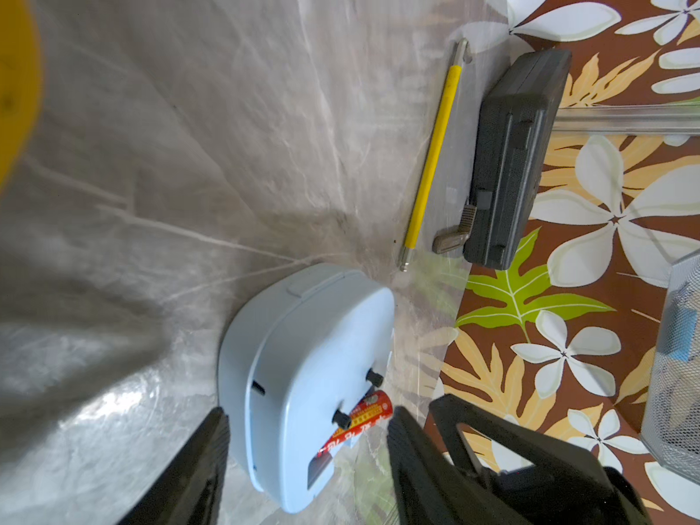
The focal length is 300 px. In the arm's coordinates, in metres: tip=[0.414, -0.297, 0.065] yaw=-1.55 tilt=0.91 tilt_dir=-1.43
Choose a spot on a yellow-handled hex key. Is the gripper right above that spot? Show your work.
Yellow-handled hex key: pixel (463, 51)
Where the gripper would land: (278, 405)
Gap right in the image ≈ 0.242 m
Gap up in the image ≈ 0.140 m
Image right, in the arm's axes = (cos(yaw), sin(yaw)) = (cos(-1.55), sin(-1.55)) = (0.021, -1.000)
Image up, in the arm's axes = (-sin(yaw), cos(yaw)) = (1.000, 0.021)
Move = gap right × image right + gap up × image up = 0.242 × (0.021, -1.000) + 0.140 × (1.000, 0.021) = (0.145, -0.239) m
New position = tip + move = (0.414, -0.297) + (0.145, -0.239) = (0.559, -0.536) m
Distance to move = √(0.145² + (-0.239)²) = 0.280 m
Lined up (within 0.02 m)? 0.280 ≥ 0.02, so no
